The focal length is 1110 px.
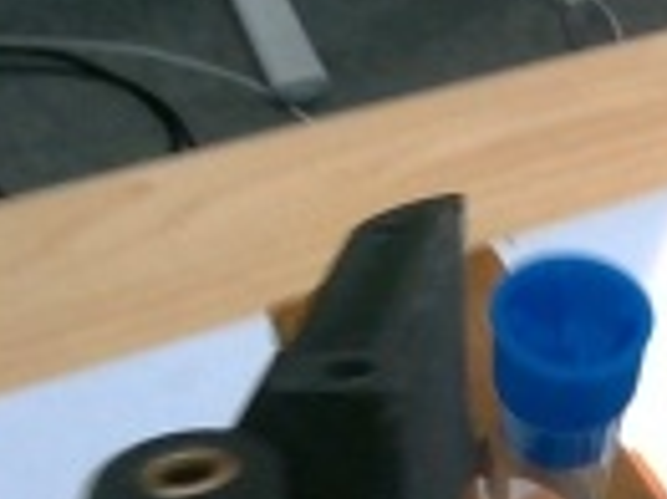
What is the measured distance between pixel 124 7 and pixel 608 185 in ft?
4.534

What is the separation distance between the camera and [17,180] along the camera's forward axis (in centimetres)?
137.4

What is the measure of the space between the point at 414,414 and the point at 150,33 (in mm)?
1545

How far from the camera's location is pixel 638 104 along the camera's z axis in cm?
36.6

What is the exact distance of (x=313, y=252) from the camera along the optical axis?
329 millimetres

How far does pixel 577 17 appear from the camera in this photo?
1513mm

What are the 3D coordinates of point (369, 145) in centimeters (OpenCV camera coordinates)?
(1.3, -3.4, 36.4)

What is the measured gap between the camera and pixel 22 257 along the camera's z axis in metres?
0.342

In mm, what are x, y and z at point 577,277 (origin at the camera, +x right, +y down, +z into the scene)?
(21, 2, 95)

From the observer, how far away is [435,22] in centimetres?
153.1

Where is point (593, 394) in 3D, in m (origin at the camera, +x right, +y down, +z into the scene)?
(0.022, 0.012, 0.090)

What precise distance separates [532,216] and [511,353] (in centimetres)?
24.4

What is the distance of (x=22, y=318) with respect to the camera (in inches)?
12.72

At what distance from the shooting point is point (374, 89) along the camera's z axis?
56.43 inches

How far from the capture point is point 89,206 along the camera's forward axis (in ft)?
1.166

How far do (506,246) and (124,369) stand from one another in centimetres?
10.0
